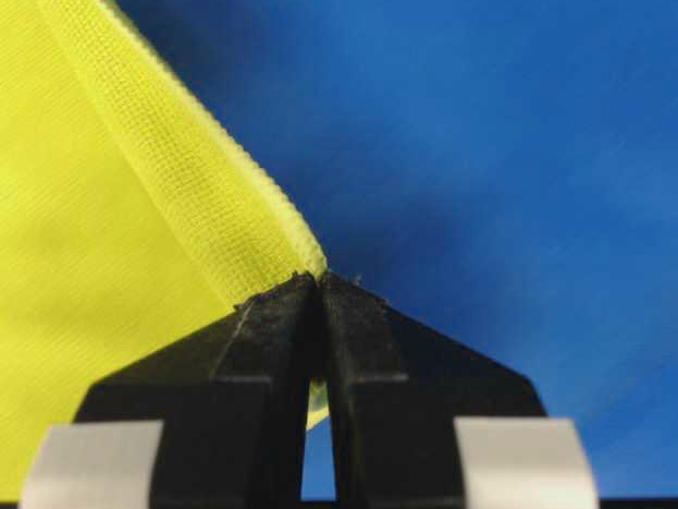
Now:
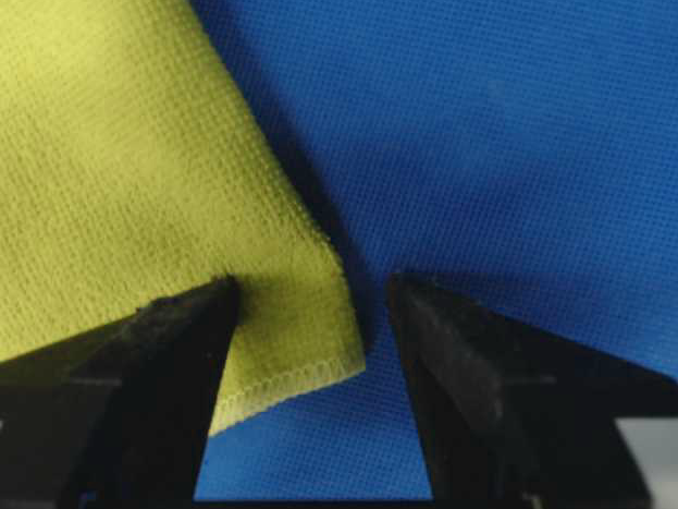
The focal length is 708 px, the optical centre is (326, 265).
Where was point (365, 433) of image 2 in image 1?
out of view
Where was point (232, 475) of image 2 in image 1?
out of view
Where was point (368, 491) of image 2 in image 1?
out of view
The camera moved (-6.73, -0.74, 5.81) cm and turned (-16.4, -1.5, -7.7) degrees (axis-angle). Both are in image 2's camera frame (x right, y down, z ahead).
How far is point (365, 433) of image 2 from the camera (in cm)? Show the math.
In image 1: out of view, so can't triangulate
Depth ≈ 17.2 cm
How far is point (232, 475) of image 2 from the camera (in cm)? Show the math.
In image 1: out of view, so can't triangulate
Depth ≈ 17.6 cm
